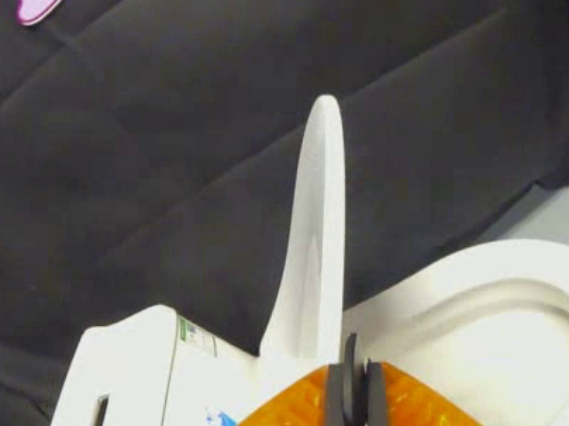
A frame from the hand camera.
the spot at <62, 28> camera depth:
67.1 centimeters
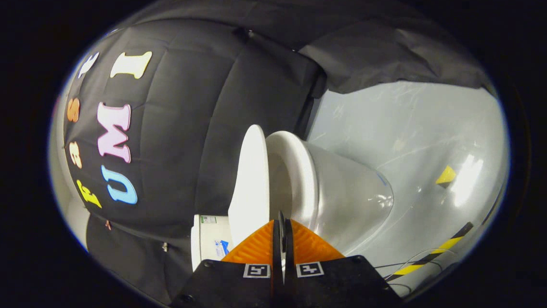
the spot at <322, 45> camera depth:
45.3 centimeters
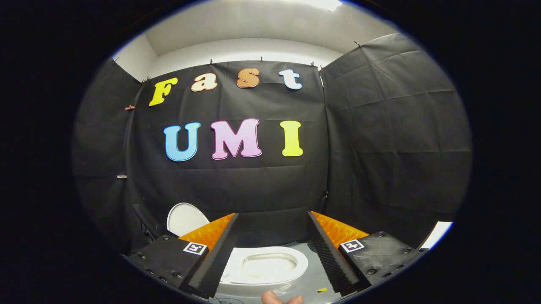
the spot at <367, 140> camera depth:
74.7 centimeters
